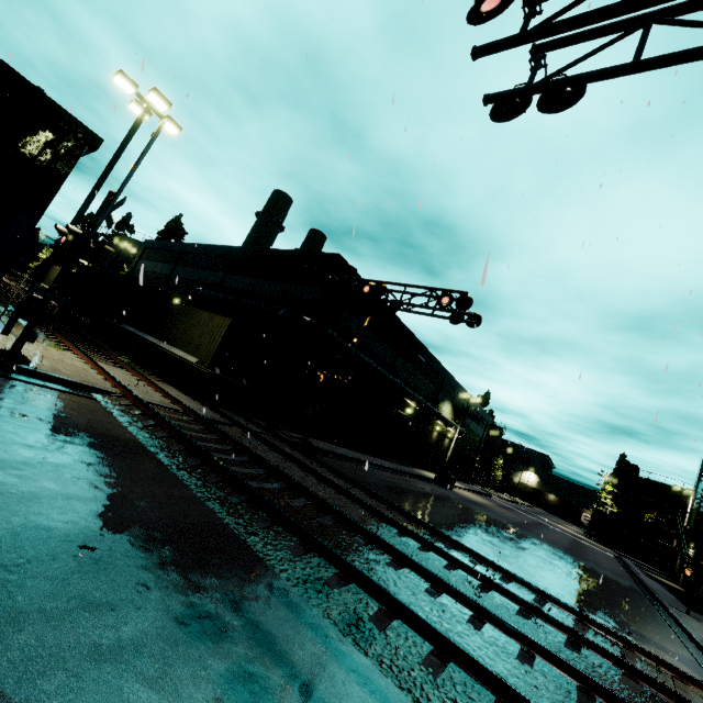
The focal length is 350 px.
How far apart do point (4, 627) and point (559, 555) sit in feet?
83.6

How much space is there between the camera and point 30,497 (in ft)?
14.1

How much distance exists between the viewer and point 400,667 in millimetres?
4023

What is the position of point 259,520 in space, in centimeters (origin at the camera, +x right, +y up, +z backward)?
(-162, -297, -620)

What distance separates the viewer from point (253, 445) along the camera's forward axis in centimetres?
1251

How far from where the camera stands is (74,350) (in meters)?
14.4

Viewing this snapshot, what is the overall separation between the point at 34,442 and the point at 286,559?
4555 mm

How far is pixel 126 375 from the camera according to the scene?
48.0ft

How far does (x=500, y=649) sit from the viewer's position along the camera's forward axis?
17.5ft

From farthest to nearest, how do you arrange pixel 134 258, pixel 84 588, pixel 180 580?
pixel 134 258 > pixel 180 580 > pixel 84 588

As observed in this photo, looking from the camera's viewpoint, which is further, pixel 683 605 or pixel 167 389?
pixel 683 605

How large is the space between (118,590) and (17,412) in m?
5.27

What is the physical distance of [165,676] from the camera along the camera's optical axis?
9.22ft

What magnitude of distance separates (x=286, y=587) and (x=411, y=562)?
10.2 ft

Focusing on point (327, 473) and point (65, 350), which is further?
point (65, 350)

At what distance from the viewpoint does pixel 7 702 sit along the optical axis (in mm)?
2191

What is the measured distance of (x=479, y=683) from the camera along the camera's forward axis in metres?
4.11

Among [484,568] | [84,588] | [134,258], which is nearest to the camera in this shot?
[84,588]

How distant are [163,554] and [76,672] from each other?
1843 mm

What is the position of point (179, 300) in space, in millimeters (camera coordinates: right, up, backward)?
(-15031, 4466, -30734)

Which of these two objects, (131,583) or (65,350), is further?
(65,350)

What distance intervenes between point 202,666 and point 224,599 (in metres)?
1.00

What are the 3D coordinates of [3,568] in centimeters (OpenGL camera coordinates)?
(-311, -194, -314)
